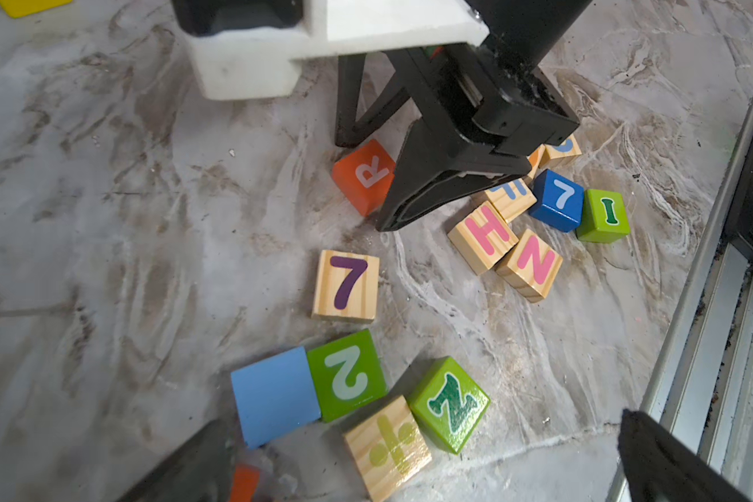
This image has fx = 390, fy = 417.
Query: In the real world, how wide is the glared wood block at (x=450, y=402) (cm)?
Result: Around 3.1 cm
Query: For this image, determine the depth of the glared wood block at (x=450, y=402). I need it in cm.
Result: Around 17.9 cm
